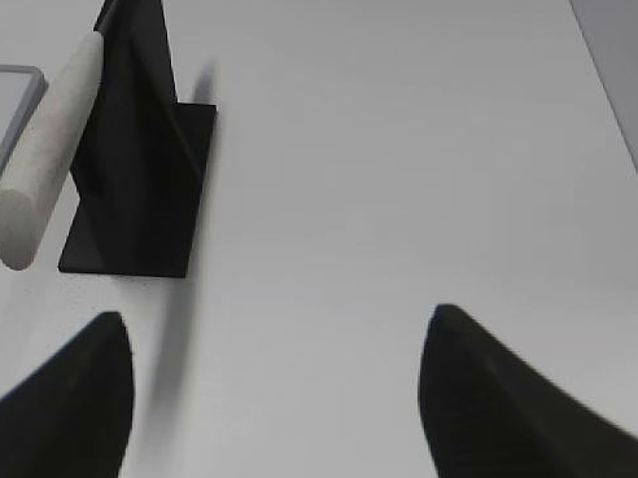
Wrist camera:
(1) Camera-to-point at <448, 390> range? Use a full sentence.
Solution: The point at <448, 390> has a depth from the camera of 10.7 centimeters.
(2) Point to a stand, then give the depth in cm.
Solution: <144, 161>, 37.7 centimeters
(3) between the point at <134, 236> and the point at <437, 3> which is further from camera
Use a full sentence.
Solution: When the point at <134, 236> and the point at <437, 3> are compared by camera distance, the farther is the point at <437, 3>.
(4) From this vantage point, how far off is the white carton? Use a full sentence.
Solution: I can't find the white carton in this picture.
